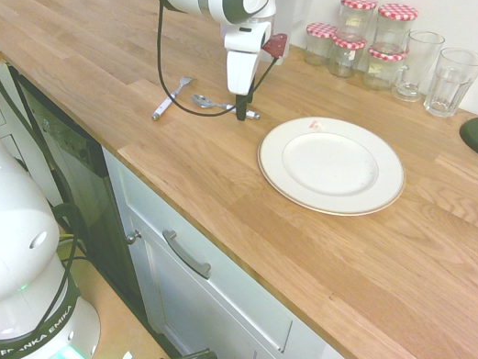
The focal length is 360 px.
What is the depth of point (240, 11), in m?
0.54
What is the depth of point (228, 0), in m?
0.52
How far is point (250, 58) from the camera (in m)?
0.62
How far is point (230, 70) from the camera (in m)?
0.63
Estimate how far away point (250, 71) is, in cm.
62.5
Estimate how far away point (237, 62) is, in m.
0.62
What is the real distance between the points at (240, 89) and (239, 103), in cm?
7.5
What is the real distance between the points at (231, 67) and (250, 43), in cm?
5.3
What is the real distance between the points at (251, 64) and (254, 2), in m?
0.11
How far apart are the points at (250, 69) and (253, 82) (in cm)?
16.7
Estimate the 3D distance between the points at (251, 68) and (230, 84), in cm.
4.9
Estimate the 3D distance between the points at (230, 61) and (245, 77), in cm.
3.8
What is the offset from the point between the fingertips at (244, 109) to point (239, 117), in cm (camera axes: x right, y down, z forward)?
-1.3, 2.0, -4.2
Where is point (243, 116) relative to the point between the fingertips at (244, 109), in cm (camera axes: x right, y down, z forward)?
-0.4, 1.7, -4.9
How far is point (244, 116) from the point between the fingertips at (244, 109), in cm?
5.3
